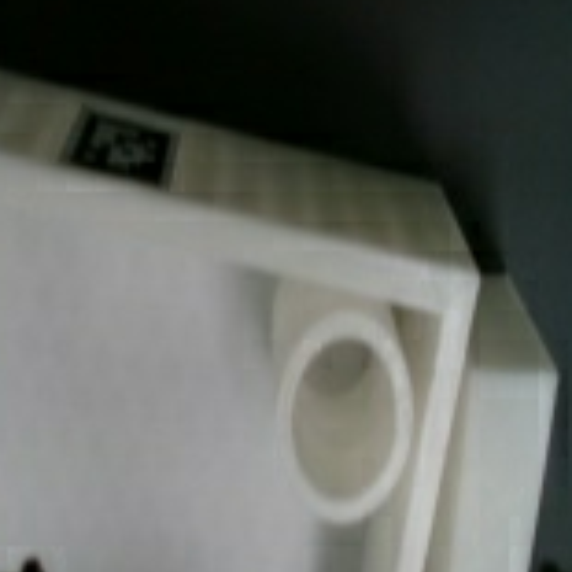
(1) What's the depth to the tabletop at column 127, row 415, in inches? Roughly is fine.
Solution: Roughly 7 inches from the viewpoint.
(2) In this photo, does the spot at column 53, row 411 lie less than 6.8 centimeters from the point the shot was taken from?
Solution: No.
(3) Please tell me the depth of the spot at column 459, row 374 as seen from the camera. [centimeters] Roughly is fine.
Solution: The depth is 14 centimeters.
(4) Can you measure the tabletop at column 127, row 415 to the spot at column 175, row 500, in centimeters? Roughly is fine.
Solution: About 2 centimeters apart.
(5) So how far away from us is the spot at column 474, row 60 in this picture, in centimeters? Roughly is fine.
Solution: It's roughly 15 centimeters from the lens.
